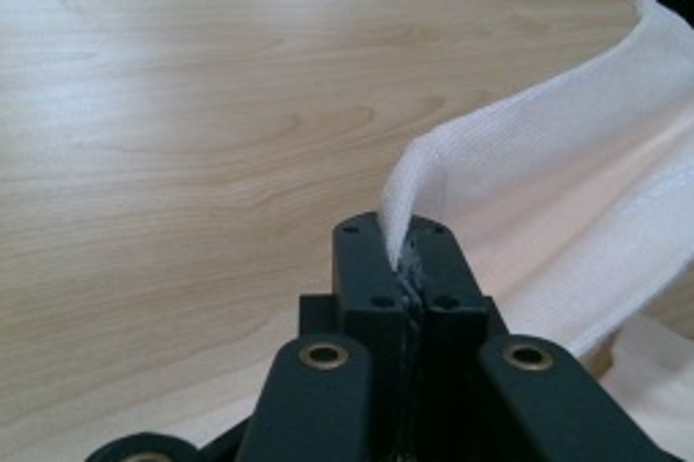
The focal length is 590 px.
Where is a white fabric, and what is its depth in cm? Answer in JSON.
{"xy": [586, 180], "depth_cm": 16.1}
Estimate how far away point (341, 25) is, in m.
0.352
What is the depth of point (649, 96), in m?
0.174
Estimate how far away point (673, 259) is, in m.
0.143
